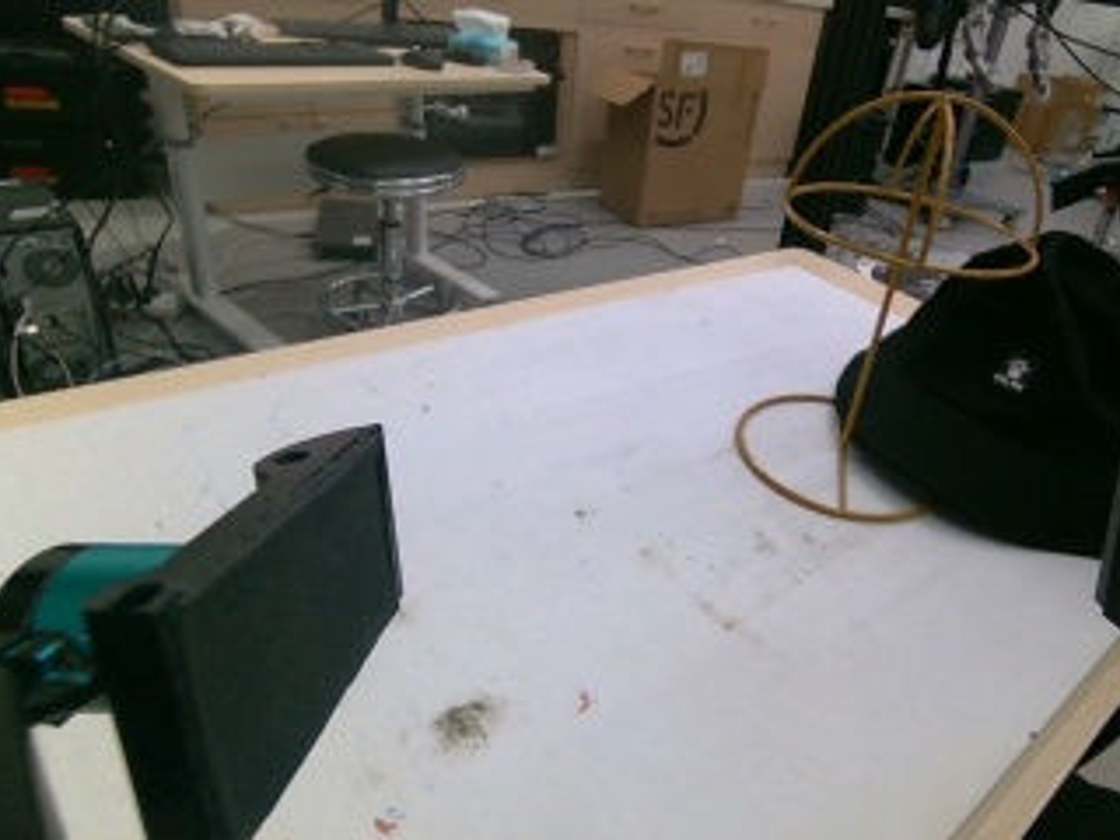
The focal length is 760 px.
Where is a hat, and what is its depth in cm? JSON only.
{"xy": [1002, 393], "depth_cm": 52.5}
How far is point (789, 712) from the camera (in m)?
0.370
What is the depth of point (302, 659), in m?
0.070
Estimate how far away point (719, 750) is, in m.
0.346
